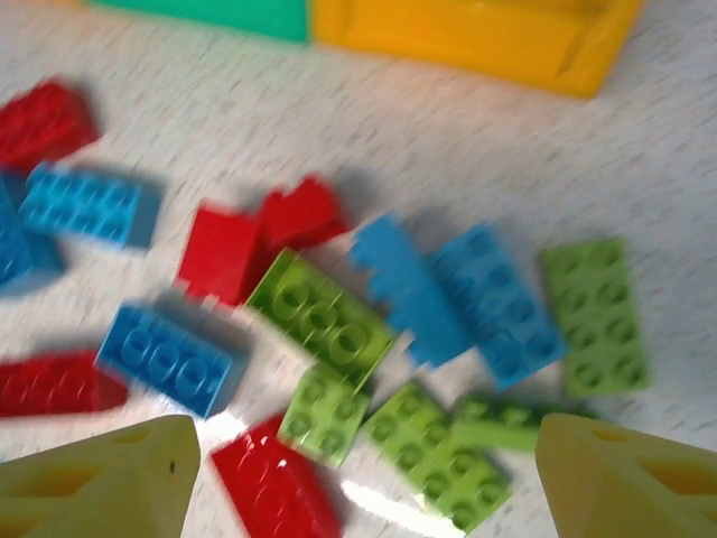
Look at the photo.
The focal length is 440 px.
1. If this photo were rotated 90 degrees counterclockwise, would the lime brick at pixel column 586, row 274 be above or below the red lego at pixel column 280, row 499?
above
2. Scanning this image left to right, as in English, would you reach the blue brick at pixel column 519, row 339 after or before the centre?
after
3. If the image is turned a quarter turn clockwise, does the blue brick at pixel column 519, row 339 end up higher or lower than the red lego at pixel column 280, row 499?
lower
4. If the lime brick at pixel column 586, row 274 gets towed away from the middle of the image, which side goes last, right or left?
left
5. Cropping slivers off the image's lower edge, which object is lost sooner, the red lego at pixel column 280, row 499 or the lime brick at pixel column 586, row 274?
the red lego
